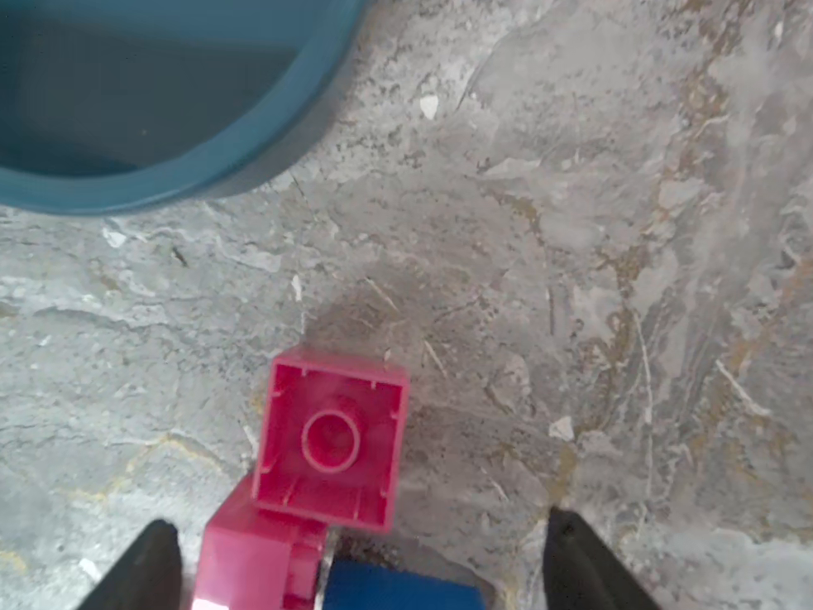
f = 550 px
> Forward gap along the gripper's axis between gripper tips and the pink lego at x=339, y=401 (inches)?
Looks like 1.4 in.
